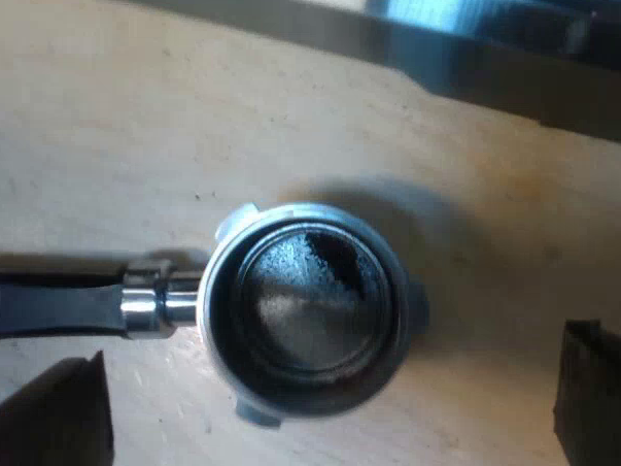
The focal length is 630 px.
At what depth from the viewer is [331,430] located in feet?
0.689

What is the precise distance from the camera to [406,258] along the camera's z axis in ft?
0.674

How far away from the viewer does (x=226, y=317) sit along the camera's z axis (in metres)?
0.187

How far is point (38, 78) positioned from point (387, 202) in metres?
0.132

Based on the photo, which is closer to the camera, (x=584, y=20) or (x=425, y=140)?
(x=584, y=20)

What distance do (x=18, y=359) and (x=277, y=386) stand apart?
10.6 cm

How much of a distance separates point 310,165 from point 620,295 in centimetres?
10.5

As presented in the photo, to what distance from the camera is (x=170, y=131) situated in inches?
8.67

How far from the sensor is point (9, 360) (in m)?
0.232

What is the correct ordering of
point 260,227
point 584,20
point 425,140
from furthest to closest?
point 425,140 → point 260,227 → point 584,20

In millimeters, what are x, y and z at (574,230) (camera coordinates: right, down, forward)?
(82, -1, 196)

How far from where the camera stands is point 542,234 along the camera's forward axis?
197 mm

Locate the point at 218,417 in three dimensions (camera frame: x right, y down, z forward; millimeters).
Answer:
(-32, 64, 217)

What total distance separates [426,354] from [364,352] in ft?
0.086

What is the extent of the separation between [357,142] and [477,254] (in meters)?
0.053

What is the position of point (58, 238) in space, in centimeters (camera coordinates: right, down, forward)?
(-9.0, 0.2, 22.8)

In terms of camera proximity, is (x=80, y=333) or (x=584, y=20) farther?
(x=80, y=333)

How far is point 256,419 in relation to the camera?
21.4cm

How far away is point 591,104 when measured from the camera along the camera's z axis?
0.176 metres

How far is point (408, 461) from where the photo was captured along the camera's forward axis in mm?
205

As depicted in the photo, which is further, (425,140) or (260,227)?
(425,140)

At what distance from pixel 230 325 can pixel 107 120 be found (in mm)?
90

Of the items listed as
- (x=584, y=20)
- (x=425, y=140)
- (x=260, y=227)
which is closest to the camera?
(x=584, y=20)
